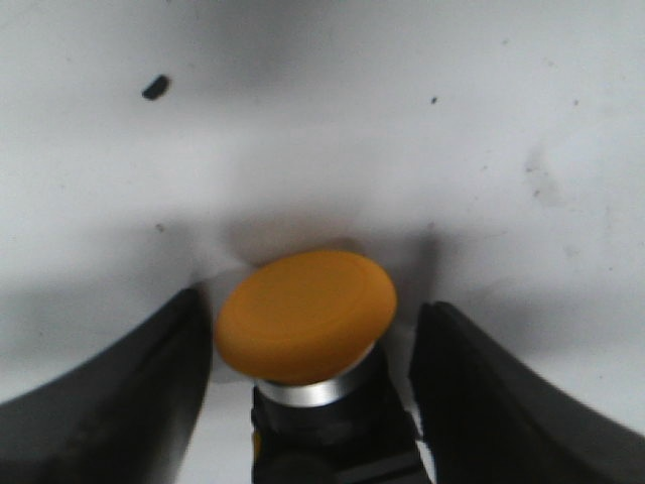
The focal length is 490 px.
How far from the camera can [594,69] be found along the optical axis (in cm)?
11.5

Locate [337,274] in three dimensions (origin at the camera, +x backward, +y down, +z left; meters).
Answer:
(-0.107, 0.012, -0.003)

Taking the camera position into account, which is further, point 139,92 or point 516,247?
point 516,247

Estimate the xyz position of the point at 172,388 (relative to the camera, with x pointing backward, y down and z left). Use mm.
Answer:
(-95, 32, 29)

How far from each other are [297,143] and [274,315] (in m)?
0.04

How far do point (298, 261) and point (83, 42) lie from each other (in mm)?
64

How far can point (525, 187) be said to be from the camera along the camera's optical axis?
0.402 feet

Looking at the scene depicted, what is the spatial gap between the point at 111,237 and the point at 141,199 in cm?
1.2

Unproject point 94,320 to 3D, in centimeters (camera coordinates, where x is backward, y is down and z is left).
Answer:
(-12.1, 2.5, 5.6)

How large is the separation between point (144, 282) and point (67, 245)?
0.02 metres

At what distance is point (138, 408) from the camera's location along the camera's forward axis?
80 millimetres

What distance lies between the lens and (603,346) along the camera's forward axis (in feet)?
0.46

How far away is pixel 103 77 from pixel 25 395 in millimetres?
64

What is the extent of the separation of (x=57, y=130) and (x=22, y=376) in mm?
63

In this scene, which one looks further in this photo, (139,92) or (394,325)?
(394,325)

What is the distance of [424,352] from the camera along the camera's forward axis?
115 mm

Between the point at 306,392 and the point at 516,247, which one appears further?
the point at 516,247

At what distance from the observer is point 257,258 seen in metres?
0.12

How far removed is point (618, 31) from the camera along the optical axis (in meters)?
0.11

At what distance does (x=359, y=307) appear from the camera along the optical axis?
0.10 m

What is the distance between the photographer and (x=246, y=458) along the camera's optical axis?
13.9 centimetres
